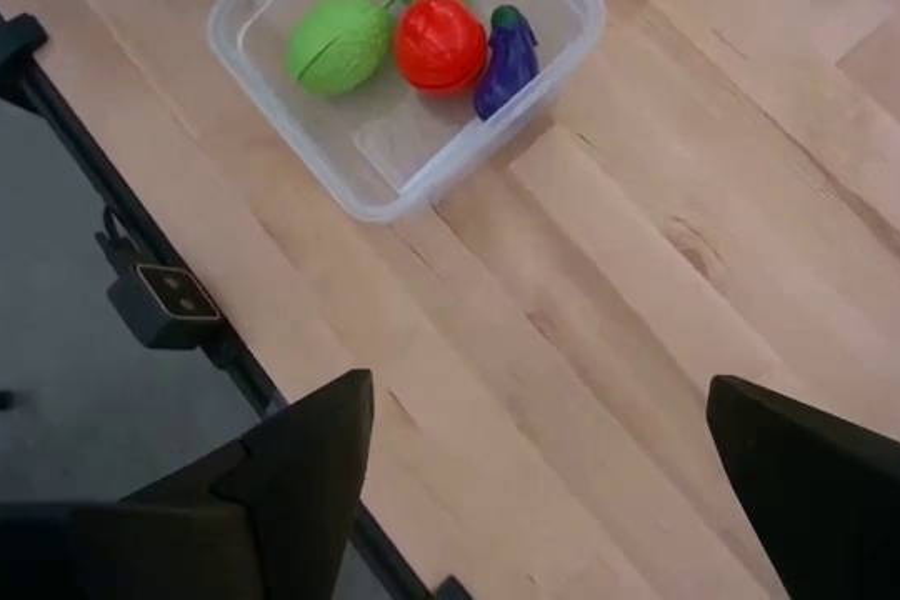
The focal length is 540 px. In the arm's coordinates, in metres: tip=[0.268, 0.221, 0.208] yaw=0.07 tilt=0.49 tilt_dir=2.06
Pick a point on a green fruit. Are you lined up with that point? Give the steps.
Green fruit: at (340, 40)
Spot straight below the gripper: (582, 365)
Error right in the image ≈ -0.133 m
Error up in the image ≈ 0.189 m
Image right, in the arm's axes = (cos(yaw), sin(yaw)) = (cos(0.07), sin(0.07)) = (0.998, 0.070)
Image up, in the arm's axes = (-sin(yaw), cos(yaw)) = (-0.070, 0.998)
Move = error right × image right + error up × image up = -0.133 × (0.998, 0.070) + 0.189 × (-0.070, 0.998) = (-0.146, 0.179) m
Target = tip + move = (0.268, 0.221) + (-0.146, 0.179) = (0.122, 0.400) m
Distance to move = √((-0.146)² + 0.179²) = 0.231 m
Lined up (within 0.02 m)? 0.231 ≥ 0.02, so no
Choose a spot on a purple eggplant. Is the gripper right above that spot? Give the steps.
Purple eggplant: at (510, 72)
Spot straight below the gripper: (582, 365)
Error right in the image ≈ -0.036 m
Error up in the image ≈ 0.169 m
Image right, in the arm's axes = (cos(yaw), sin(yaw)) = (cos(0.07), sin(0.07)) = (0.998, 0.070)
Image up, in the arm's axes = (-sin(yaw), cos(yaw)) = (-0.070, 0.998)
Move = error right × image right + error up × image up = -0.036 × (0.998, 0.070) + 0.169 × (-0.070, 0.998) = (-0.048, 0.166) m
Target = tip + move = (0.268, 0.221) + (-0.048, 0.166) = (0.220, 0.387) m
Distance to move = √((-0.048)² + 0.166²) = 0.173 m
Lined up (within 0.02 m)? 0.173 ≥ 0.02, so no
